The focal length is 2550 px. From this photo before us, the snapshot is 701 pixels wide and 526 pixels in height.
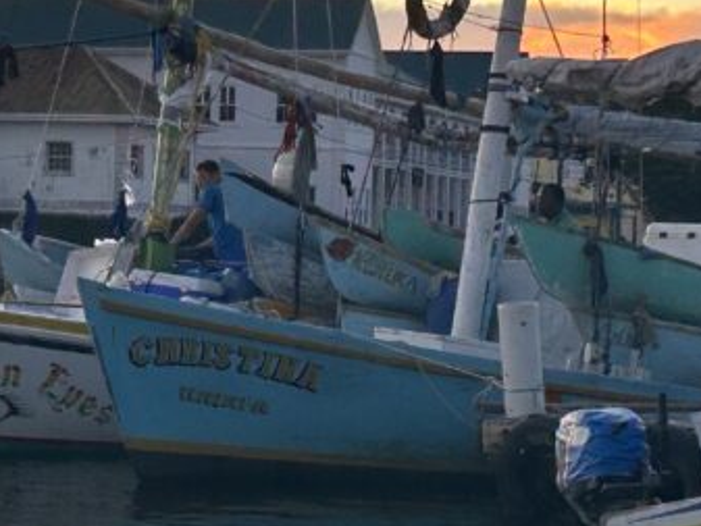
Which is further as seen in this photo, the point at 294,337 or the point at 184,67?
the point at 184,67

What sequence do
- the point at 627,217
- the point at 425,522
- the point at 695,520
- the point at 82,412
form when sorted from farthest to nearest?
the point at 627,217 > the point at 82,412 > the point at 425,522 > the point at 695,520

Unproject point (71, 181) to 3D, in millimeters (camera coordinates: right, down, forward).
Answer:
(-8047, -2340, 73517)

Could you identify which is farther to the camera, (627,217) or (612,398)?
(627,217)

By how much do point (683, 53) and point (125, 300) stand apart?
489cm

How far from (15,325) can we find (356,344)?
12.9 feet

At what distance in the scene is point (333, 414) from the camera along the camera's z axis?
21.0m

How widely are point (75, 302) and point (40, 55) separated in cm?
5351

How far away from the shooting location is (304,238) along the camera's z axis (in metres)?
25.4

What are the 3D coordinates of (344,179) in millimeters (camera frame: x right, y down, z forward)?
(-71, -944, 28963)

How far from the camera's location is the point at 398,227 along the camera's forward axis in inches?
1103

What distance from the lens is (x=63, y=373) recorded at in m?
23.5

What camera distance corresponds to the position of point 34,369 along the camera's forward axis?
23401 millimetres

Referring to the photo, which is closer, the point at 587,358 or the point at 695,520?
the point at 695,520

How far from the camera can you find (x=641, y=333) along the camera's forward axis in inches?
896

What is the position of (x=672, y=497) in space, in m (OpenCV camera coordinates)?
(2.17, 1.58, 17.29)

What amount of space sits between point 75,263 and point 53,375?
12.6ft

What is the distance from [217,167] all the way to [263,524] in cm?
781

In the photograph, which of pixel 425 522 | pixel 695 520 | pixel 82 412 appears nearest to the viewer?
pixel 695 520

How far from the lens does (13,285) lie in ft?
102

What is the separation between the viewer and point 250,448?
68.9ft

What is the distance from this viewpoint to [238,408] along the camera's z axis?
20913 mm

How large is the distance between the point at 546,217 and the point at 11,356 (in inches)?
202
